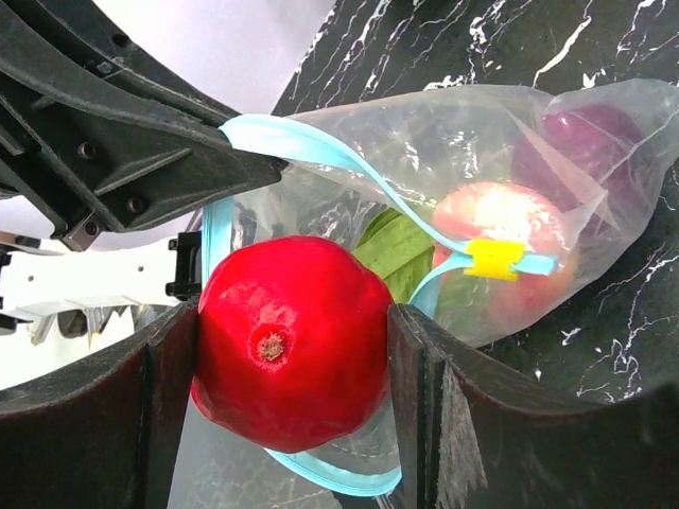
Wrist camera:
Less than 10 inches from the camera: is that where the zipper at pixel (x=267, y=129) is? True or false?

true

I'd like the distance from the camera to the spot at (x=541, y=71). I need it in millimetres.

I'd estimate 374 millimetres.

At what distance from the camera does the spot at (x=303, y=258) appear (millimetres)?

About 140 millimetres.

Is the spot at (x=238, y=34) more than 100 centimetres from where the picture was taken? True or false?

false

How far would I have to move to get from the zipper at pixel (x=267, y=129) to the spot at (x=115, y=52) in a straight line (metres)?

They're about 0.07 metres apart.

